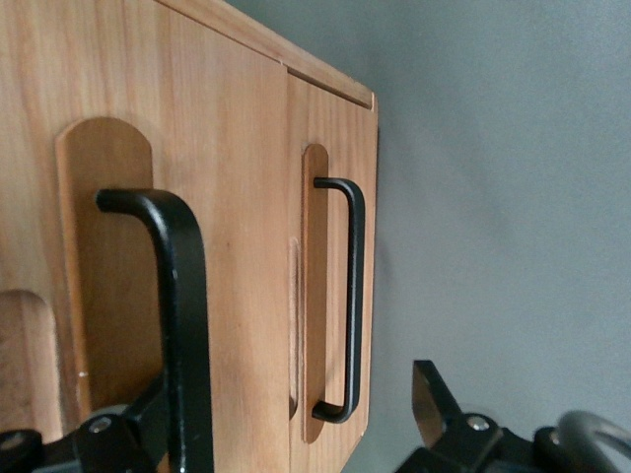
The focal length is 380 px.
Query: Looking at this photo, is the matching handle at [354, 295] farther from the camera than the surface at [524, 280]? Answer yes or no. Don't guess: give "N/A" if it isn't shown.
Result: No.
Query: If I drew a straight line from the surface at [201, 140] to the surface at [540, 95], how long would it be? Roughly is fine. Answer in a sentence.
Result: Between the surface at [201, 140] and the surface at [540, 95], the distance is 27 cm.
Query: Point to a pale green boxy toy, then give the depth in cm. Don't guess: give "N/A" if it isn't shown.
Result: N/A
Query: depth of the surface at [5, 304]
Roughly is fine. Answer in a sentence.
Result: The depth of the surface at [5, 304] is 10 cm.
